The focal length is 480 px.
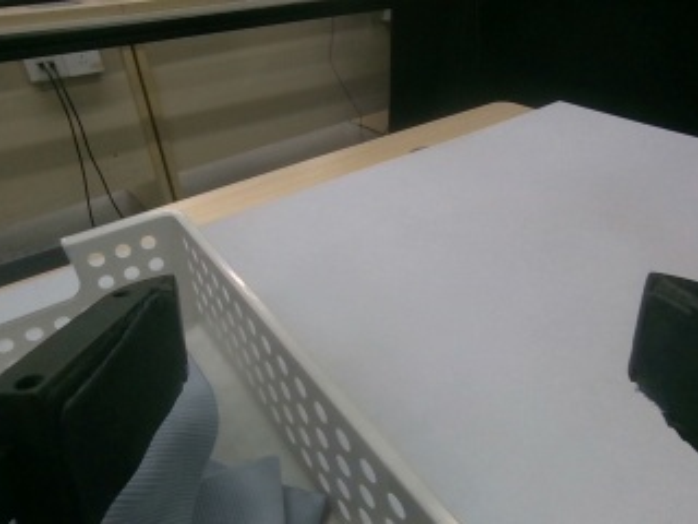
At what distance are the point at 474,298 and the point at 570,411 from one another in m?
0.104

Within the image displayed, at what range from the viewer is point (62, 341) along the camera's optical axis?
6.7 cm

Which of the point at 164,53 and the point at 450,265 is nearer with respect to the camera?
the point at 450,265

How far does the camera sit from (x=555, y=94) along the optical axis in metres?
1.079

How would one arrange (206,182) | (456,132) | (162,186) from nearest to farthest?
(456,132) → (162,186) → (206,182)

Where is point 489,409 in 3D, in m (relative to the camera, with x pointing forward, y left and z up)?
(0.264, -0.079, -0.083)

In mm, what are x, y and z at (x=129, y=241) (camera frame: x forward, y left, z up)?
(278, 128, 12)

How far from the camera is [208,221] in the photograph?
1.580ft

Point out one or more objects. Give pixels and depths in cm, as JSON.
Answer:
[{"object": "cloth", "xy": [179, 463], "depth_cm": 14.8}, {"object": "basket wall", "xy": [278, 361], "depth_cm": 20.5}]

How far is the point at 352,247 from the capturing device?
1.300ft

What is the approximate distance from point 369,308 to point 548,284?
13.6 centimetres

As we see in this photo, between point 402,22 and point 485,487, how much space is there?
1.370 metres

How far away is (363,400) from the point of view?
27.2 cm

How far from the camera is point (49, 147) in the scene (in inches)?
49.05

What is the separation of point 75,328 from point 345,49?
174.0 centimetres

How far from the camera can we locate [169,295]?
0.085m

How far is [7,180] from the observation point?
122.5 cm

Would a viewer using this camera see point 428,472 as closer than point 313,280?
Yes
